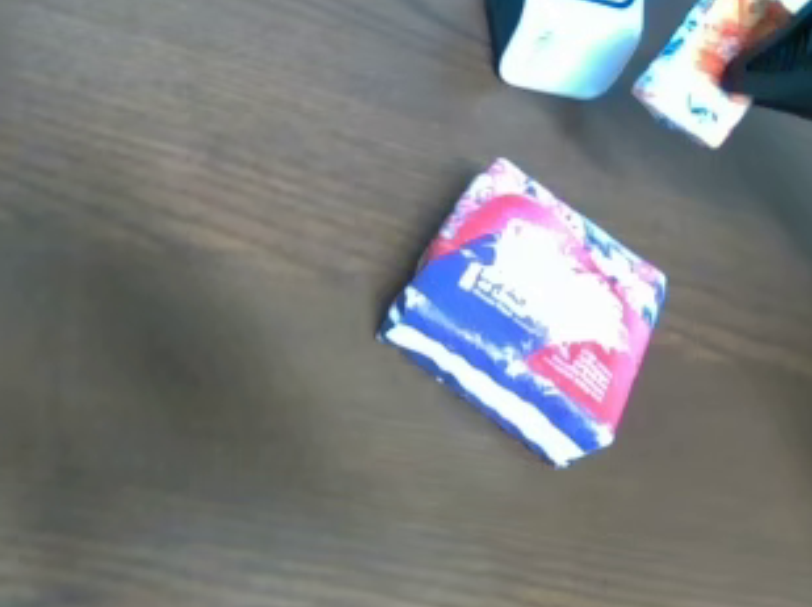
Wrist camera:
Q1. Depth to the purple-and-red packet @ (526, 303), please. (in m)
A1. 0.464 m

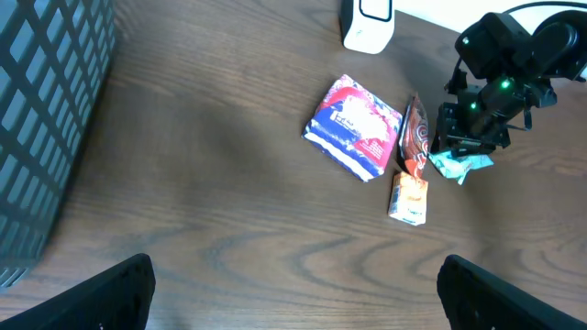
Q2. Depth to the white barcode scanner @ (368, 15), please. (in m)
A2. 0.524 m

